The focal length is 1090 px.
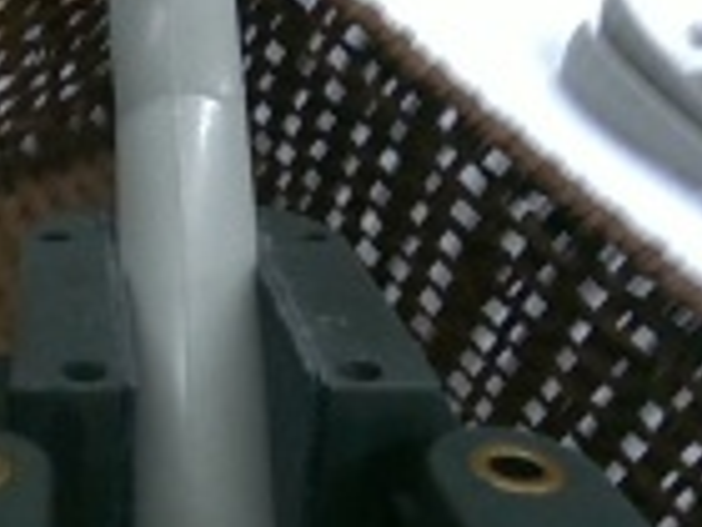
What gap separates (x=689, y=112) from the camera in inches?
17.35

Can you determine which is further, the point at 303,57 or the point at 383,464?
the point at 303,57

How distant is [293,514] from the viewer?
8.5 centimetres

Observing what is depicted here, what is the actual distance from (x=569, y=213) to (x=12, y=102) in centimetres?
20.4

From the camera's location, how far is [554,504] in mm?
74

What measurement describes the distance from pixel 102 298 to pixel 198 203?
19 mm

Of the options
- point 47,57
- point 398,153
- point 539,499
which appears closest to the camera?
point 539,499

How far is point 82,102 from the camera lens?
1.270 feet

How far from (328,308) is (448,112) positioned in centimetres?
18.1

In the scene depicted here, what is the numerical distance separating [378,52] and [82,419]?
215mm

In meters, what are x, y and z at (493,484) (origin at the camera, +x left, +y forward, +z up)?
(-0.009, 0.075, -0.014)

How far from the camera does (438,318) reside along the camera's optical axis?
0.994 ft

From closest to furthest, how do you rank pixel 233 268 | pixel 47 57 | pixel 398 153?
pixel 233 268, pixel 398 153, pixel 47 57

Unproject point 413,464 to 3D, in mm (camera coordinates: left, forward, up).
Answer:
(-4, 83, -15)

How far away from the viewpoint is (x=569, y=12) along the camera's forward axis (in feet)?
1.688

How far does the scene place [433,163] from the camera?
279 millimetres

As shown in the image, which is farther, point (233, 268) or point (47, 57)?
point (47, 57)

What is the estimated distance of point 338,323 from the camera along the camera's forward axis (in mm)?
90

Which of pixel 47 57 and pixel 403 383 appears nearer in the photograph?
pixel 403 383

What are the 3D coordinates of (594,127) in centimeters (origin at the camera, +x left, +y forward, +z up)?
(-9.2, 46.1, 5.4)

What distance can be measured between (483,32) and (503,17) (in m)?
0.016

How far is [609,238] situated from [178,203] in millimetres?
158

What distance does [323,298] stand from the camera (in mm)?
94
